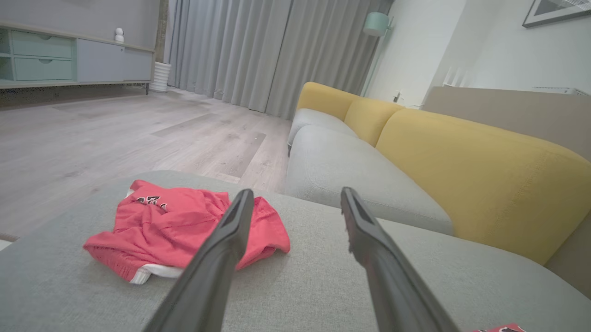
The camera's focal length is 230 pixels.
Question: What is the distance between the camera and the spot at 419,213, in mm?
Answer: 739 mm.

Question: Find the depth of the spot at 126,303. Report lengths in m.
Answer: 0.208 m.

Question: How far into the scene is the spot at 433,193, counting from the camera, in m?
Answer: 0.963 m.

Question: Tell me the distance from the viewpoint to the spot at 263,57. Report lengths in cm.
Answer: 348.4 cm.

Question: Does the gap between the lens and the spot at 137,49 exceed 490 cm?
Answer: No.

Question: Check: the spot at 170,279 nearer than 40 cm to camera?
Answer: Yes.

